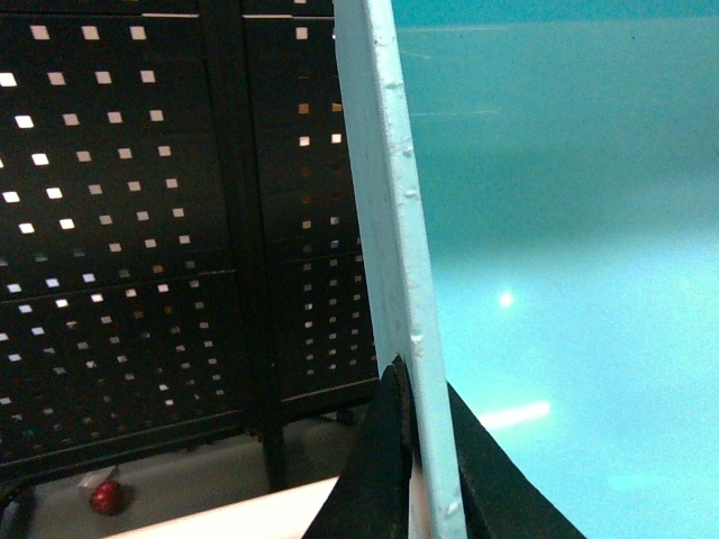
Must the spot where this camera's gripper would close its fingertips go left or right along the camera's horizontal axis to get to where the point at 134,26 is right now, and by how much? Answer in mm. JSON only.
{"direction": "left", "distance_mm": 204}

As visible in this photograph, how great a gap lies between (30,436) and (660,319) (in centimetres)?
76.9

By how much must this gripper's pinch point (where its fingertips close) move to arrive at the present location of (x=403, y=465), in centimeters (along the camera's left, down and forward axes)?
(0.3, 0.6, -2.9)

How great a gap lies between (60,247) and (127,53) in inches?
8.84

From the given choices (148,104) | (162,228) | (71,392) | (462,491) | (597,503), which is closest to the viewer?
(462,491)

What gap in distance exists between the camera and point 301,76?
44.8 cm

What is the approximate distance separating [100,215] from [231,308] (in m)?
0.198

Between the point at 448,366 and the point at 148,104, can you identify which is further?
the point at 148,104

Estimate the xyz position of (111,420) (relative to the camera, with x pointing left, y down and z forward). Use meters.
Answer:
(0.378, 0.205, 0.663)

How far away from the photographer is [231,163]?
499 mm

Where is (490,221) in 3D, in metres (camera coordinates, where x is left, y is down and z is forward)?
(-0.045, -0.022, 0.171)

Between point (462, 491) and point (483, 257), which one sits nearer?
point (462, 491)

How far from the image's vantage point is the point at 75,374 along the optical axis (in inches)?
23.51

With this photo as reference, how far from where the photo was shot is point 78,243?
0.493 metres

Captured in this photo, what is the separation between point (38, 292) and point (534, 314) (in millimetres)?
556

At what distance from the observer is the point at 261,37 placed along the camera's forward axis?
1.324ft

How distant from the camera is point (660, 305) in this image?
179mm

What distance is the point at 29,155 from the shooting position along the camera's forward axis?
16.69 inches

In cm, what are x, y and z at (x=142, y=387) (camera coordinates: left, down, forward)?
(32.4, 15.3, 64.5)

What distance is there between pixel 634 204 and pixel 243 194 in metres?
0.431

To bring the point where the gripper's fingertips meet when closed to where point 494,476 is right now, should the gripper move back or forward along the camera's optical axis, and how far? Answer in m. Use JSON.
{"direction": "back", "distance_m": 0.033}

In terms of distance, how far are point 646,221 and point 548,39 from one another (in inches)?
3.26

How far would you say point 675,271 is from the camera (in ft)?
0.601

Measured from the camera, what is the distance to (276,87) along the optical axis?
452 mm

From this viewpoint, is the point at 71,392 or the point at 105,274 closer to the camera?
the point at 105,274

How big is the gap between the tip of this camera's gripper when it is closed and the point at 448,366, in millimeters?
63

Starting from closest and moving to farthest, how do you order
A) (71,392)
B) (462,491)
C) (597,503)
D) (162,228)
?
(462,491)
(597,503)
(162,228)
(71,392)
